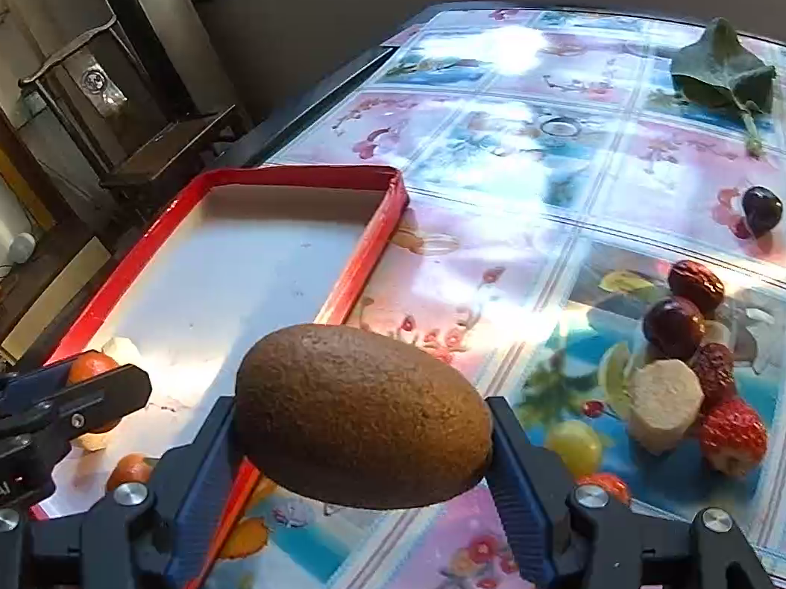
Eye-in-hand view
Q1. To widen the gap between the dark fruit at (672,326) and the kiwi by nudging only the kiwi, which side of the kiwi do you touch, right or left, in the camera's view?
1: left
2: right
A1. 2

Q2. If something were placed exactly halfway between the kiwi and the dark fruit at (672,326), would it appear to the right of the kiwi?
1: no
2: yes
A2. 2

